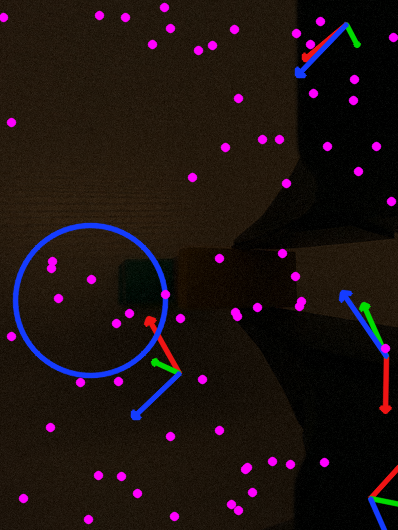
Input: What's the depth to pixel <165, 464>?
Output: approximately 8.4 inches
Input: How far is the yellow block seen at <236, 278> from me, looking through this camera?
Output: approximately 5.6 inches
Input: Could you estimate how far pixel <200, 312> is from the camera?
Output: approximately 9.0 inches
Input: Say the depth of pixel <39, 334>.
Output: approximately 7.6 inches
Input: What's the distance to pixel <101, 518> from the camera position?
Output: approximately 7.8 inches
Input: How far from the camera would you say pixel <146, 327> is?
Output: approximately 8.5 inches
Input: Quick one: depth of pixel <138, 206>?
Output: approximately 8.6 inches
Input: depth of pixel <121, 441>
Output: approximately 8.1 inches
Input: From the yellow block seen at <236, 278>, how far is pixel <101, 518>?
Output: approximately 7.0 inches
